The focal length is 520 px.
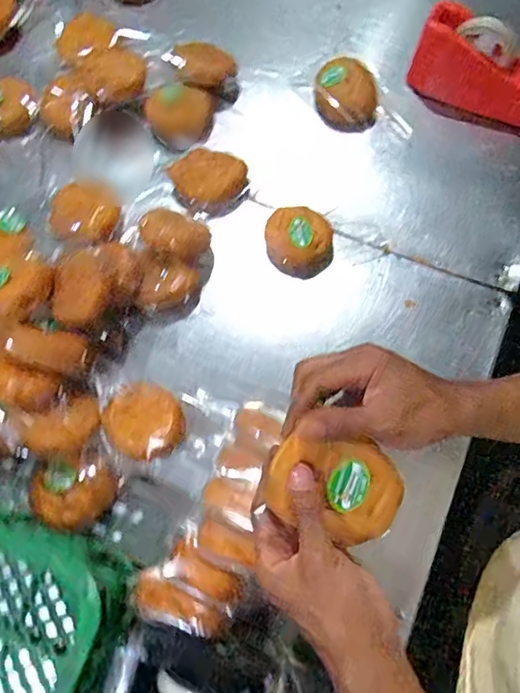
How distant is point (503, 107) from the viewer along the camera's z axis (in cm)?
73.0

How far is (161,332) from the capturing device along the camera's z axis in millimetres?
671

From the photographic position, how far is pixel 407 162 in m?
0.74

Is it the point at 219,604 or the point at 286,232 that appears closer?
the point at 219,604

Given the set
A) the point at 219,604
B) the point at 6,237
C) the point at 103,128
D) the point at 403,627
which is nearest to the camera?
the point at 219,604

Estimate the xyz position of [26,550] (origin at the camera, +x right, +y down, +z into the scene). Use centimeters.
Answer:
(-26.2, 22.8, 61.3)

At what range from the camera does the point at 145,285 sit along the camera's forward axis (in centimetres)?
66.5

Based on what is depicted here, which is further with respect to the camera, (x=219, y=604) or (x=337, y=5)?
(x=337, y=5)

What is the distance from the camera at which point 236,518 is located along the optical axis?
52.4cm

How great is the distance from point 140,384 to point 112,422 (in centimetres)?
5.4

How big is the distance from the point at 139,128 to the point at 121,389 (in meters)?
0.40

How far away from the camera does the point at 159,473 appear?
0.63 metres

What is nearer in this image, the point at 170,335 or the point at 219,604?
the point at 219,604

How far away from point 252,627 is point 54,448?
28.9 cm

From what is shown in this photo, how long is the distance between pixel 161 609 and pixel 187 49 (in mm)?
725

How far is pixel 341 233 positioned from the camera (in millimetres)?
718

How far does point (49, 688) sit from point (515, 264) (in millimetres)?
743

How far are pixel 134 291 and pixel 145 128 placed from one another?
283 millimetres

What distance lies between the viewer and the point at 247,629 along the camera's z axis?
50.6cm

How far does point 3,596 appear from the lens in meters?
0.61

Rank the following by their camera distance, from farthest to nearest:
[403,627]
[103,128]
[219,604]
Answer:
[103,128]
[403,627]
[219,604]

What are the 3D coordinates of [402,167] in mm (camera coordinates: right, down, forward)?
(210, -263, 737)

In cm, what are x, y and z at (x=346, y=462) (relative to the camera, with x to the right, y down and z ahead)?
(6.3, 8.2, 37.5)
